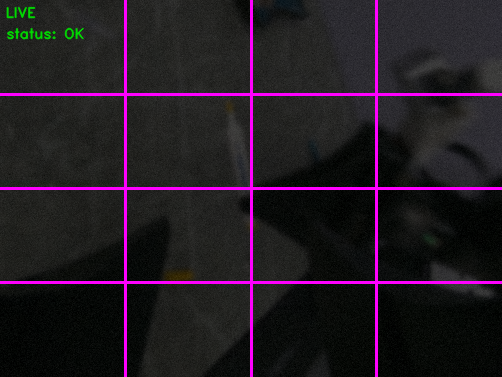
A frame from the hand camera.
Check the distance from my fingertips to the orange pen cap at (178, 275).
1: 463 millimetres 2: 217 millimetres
2
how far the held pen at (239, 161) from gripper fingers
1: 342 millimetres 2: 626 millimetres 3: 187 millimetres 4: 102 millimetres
4
